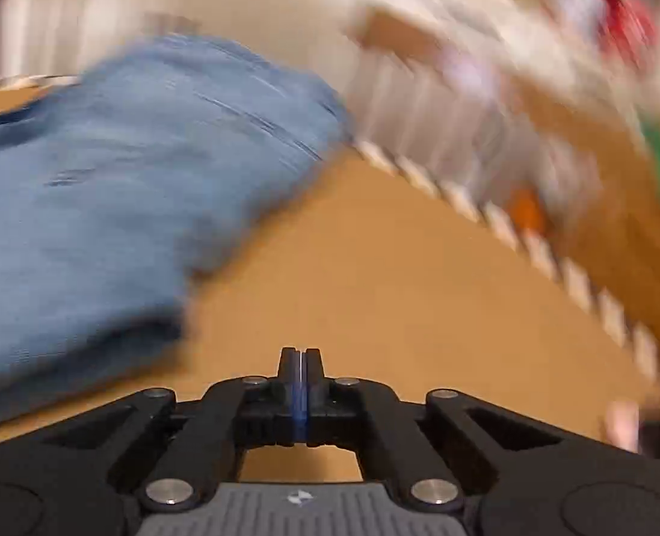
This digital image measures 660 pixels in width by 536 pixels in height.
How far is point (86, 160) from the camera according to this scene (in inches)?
8.11

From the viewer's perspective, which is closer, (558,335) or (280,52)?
(558,335)

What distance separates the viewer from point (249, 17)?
0.847 m

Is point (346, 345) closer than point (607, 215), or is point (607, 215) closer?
point (346, 345)

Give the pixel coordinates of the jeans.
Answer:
(47, 224)

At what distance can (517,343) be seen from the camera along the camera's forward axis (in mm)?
246

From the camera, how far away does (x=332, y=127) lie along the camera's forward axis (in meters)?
0.339

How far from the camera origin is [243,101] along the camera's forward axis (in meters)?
0.287

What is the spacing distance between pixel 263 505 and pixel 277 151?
243 mm

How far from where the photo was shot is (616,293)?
2.254ft

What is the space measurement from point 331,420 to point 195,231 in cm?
13.4

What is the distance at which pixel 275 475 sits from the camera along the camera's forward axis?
139mm

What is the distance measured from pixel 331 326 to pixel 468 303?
0.317ft

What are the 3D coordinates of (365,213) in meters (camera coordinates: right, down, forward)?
(0.024, -0.036, 0.296)

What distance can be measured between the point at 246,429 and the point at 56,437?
0.040m

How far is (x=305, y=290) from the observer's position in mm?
220

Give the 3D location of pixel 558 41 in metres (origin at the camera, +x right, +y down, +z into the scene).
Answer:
(0.582, -0.563, 0.913)

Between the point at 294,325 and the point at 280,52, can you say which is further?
the point at 280,52
